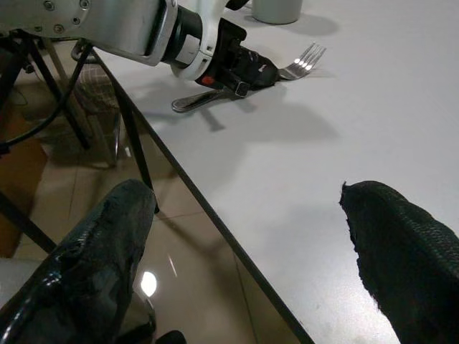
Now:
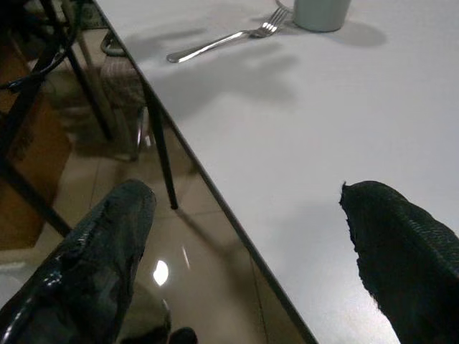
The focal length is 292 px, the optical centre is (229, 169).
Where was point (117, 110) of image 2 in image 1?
[92, 117]
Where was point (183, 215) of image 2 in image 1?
[165, 218]
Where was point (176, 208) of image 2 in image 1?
[157, 211]
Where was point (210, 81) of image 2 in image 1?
hidden
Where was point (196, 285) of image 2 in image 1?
[181, 287]
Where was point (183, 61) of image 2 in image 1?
hidden
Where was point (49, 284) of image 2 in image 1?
on the gripper
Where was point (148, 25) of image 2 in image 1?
hidden
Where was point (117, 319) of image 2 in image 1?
on the gripper
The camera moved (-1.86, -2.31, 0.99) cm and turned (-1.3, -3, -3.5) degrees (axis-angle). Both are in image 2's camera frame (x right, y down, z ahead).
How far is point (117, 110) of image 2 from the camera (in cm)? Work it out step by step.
Match in image 1: (92, 117)
Lens distortion: small
Corrected for the turn = (92, 117) rotated by (1.3, 3, 3.5) degrees = (113, 104)
Shift in y = 104 - 110 = -6 px, too small to triangulate
Depth by eye ≈ 102.7 cm
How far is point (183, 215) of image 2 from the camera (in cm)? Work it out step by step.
Match in image 1: (165, 218)
Lens distortion: small
Corrected for the turn = (165, 218) rotated by (1.3, 3, 3.5) degrees = (178, 207)
Shift in y = 207 - 215 = -8 px, too small to triangulate
Depth by eye ≈ 96.4 cm
